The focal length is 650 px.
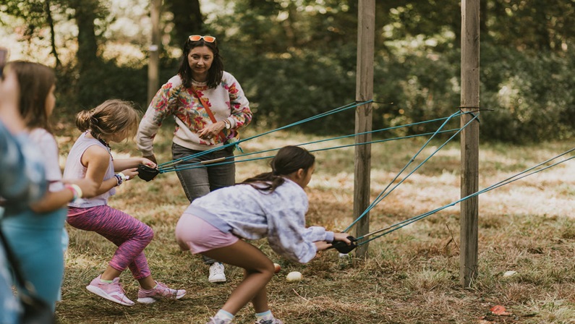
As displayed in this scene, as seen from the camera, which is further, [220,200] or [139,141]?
[139,141]

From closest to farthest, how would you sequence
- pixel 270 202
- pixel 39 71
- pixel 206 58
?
1. pixel 39 71
2. pixel 270 202
3. pixel 206 58

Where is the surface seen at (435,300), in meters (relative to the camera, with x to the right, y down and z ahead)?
(0.90, 0.84, 3.93)

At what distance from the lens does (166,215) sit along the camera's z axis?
6.29 meters

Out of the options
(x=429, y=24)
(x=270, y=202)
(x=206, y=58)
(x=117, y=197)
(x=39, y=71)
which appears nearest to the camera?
(x=39, y=71)

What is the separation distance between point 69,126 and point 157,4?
9.86 feet

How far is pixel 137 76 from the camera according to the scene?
43.8ft

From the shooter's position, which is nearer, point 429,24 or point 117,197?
point 117,197

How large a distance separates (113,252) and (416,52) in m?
10.2

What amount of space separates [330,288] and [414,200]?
310cm

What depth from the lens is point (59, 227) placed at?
2.45m

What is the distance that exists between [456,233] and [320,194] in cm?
209

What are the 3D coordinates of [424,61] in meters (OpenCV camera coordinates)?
(2.66, -1.97, 12.62)

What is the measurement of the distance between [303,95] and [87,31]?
14.0 feet

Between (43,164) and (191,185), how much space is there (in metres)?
2.35

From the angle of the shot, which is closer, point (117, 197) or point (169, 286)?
point (169, 286)

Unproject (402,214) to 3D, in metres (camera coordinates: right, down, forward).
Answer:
(1.16, 0.53, 6.52)

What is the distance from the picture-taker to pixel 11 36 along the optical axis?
11070 millimetres

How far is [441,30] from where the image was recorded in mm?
16266

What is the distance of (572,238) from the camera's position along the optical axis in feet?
17.5

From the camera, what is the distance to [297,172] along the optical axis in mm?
3092

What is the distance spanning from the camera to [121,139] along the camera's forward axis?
3.70 m

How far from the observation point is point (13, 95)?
2.20 metres
